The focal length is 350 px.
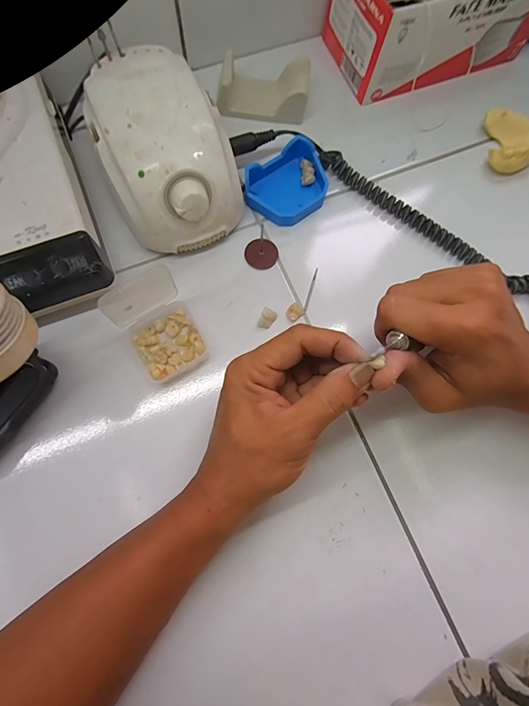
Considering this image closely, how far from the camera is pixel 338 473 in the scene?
0.949 feet

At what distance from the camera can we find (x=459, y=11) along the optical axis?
31.3 centimetres

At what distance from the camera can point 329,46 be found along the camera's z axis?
1.269ft

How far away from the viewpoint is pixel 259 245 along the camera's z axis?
0.329m

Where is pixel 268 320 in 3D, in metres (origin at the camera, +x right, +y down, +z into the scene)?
(0.004, -0.028, 0.310)

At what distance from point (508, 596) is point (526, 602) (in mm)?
16

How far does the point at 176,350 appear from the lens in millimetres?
300

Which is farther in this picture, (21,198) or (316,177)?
(316,177)

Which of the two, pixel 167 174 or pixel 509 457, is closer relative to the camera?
pixel 167 174

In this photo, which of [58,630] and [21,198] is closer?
[58,630]

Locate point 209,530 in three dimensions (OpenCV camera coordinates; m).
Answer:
(-0.034, 0.111, 0.221)

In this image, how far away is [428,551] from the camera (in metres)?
0.280

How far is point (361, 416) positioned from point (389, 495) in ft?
0.218

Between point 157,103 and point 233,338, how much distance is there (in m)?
0.188

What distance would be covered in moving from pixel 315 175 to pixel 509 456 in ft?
1.005

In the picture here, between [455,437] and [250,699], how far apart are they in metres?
0.252

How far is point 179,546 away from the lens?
219mm

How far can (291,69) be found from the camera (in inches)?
14.11

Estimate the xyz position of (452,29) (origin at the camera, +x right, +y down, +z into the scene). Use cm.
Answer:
(17.3, -29.8, 32.5)

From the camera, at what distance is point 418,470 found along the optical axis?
0.292 m

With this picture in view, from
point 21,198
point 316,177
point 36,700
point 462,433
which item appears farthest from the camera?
point 316,177

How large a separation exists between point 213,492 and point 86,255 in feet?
0.628

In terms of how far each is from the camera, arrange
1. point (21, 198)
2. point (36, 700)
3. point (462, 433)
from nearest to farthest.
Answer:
point (36, 700), point (21, 198), point (462, 433)
